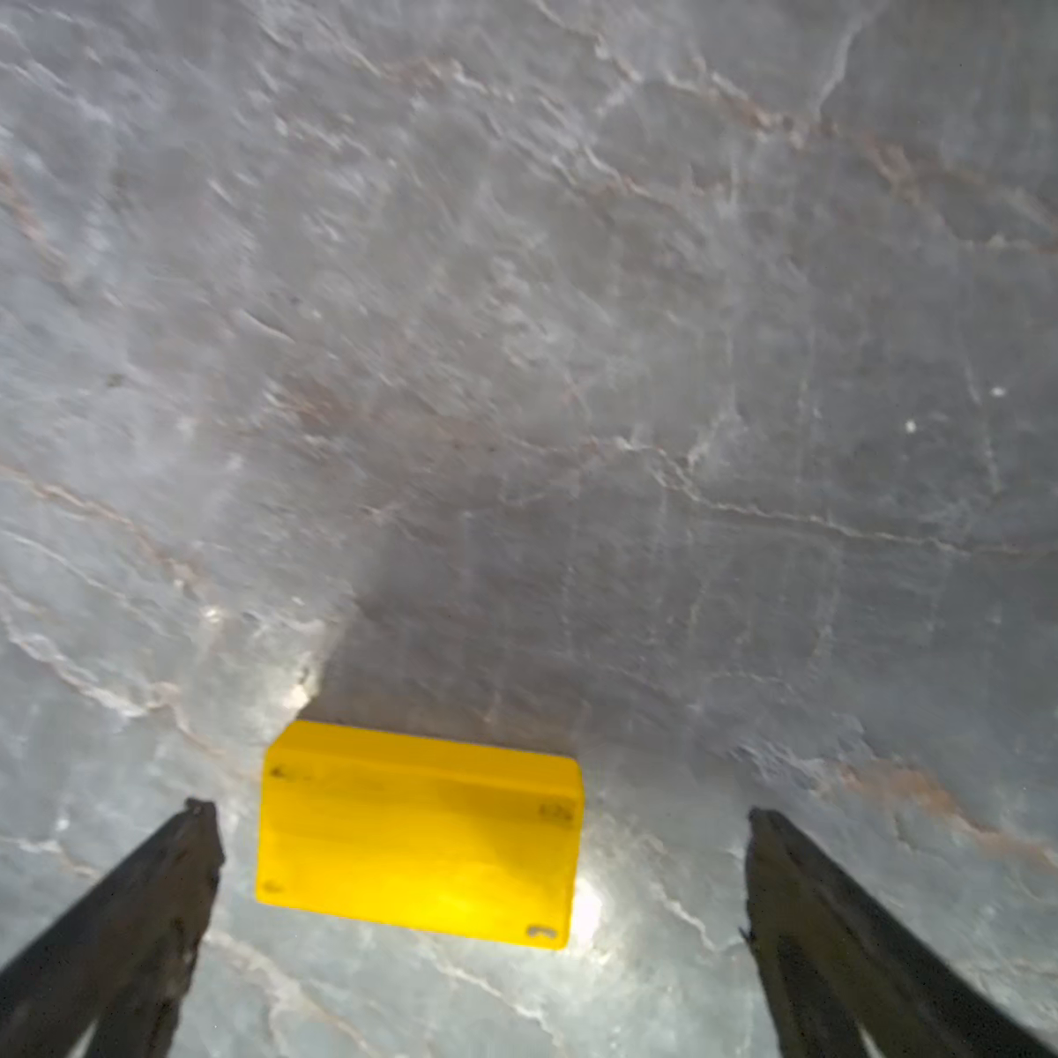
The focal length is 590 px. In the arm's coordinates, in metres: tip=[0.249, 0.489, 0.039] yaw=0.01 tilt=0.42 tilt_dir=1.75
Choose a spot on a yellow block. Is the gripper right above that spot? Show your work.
Yellow block: at (417, 830)
Spot straight below the gripper: (472, 830)
Gap right in the picture ≈ -0.009 m
Gap up in the picture ≈ 0.000 m
Picture right, in the arm's axes = (cos(yaw), sin(yaw)) = (cos(0.01), sin(0.01)) = (1.000, 0.010)
Picture up, in the arm's axes = (-sin(yaw), cos(yaw)) = (-0.010, 1.000)
Move = gap right * picture right + gap up * picture up = -0.009 * (1.000, 0.010) + 0.000 * (-0.010, 1.000) = (-0.009, 0.000) m
Target = tip + move = (0.249, 0.489) + (-0.009, 0.000) = (0.240, 0.489) m
Distance to move = sqrt((-0.009)^2 + 0.000^2) = 0.009 m
Lined up (within 0.02 m)? 0.009 < 0.02, so yes
